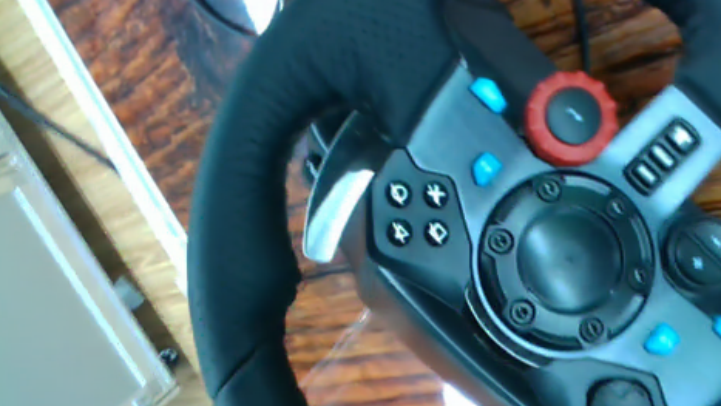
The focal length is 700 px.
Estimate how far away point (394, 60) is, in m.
0.255
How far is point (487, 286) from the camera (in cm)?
26.9
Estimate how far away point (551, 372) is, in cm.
27.3
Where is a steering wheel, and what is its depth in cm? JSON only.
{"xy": [354, 50], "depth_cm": 25.0}
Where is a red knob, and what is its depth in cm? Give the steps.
Location: (570, 113)
Edges: (572, 73), (572, 165)
Apparent span = 165 - 73 = 92 px
Real span ≈ 3.5 cm
Depth = focal length · real span / apparent span = 700 · 3.5 / 92 = 26.6 cm
